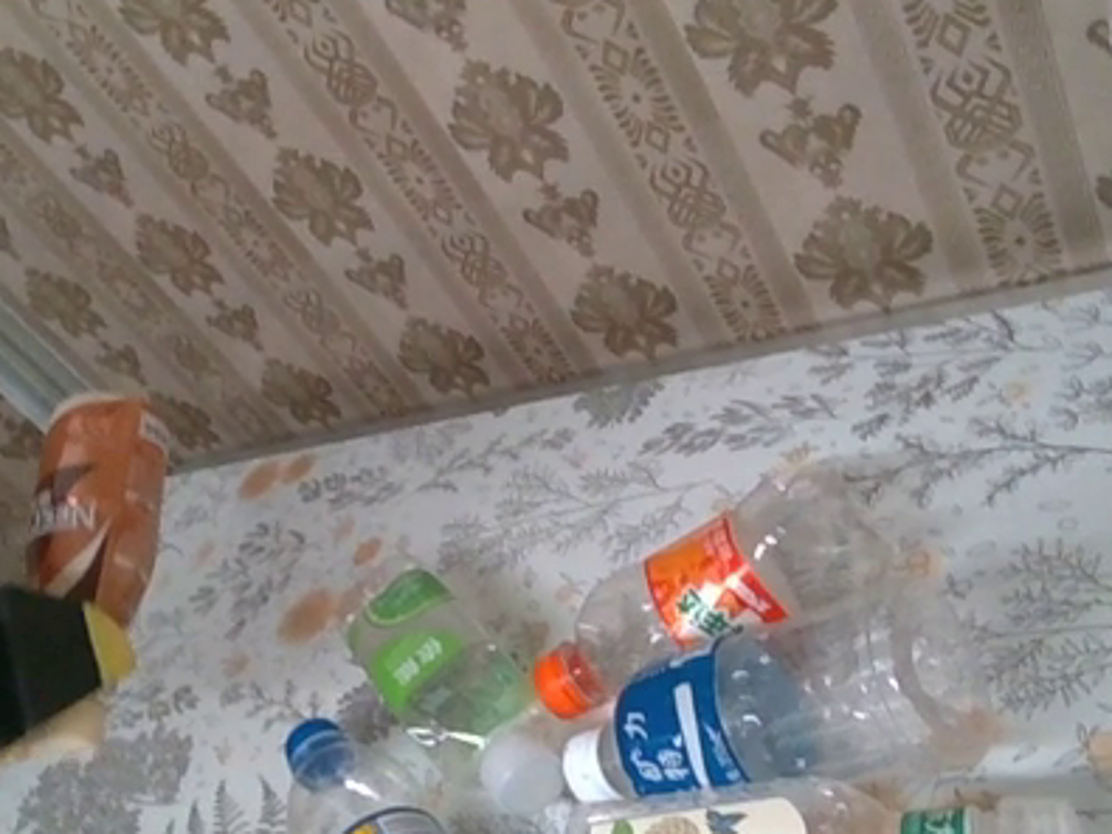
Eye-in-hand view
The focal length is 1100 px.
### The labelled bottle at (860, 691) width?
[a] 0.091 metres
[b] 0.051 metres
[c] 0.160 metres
[b]

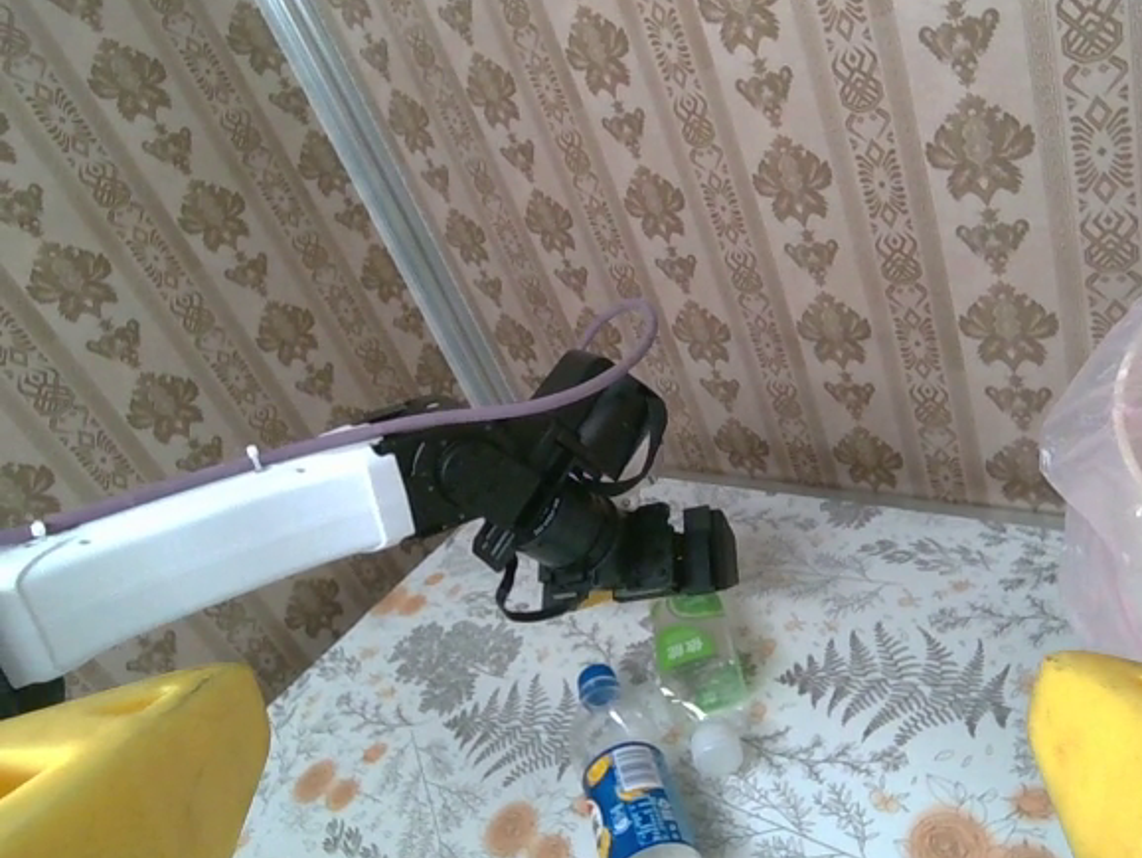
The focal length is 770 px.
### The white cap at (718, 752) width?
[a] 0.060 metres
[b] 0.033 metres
[b]

